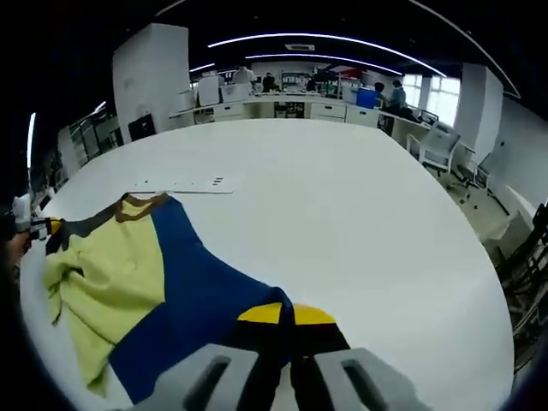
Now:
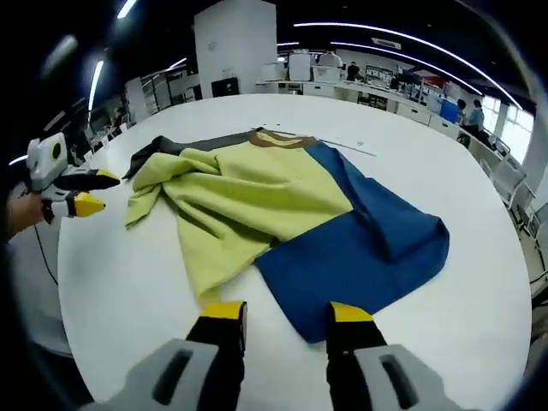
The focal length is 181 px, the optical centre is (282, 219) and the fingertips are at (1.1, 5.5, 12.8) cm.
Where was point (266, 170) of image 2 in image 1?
[102, 267]
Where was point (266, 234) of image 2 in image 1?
[105, 337]
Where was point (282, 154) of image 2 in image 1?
[130, 230]
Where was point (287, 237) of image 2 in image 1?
[114, 342]
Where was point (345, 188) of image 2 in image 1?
[167, 268]
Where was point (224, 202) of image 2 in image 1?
[82, 307]
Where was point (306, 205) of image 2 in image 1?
[130, 300]
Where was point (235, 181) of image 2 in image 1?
[85, 283]
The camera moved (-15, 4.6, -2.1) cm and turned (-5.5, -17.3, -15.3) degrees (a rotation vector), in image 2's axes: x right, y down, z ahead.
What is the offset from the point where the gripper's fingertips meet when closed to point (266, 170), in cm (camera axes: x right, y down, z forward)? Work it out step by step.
Same point in image 1: (102, 267)
Lens distortion: too large to triangulate
Estimated depth ~ 20.5 cm
Right of the camera = (x - centre x) * depth / focal length = (266 - 282) * 20.5 / 181 = -1.8 cm
Down from the camera = (y - centre y) * depth / focal length = (170 - 219) * 20.5 / 181 = -5.5 cm
Offset = (right, down, depth) - fingertips = (-1.8, -5.5, 20.5) - (1.1, 5.5, 12.8) = (-2.9, -11.0, 7.7) cm
Is that point where the fingertips would close? no
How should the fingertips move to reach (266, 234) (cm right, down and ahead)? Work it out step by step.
Same point in image 1: (105, 337)
Lens distortion: too large to triangulate
Estimated depth ~ 16.9 cm
Right of the camera = (x - centre x) * depth / focal length = (266 - 282) * 16.9 / 181 = -1.5 cm
Down from the camera = (y - centre y) * depth / focal length = (234 - 219) * 16.9 / 181 = 1.4 cm
Offset = (right, down, depth) - fingertips = (-1.5, 1.4, 16.9) - (1.1, 5.5, 12.8) = (-2.6, -4.1, 4.1) cm
Is that point where the fingertips would close? no
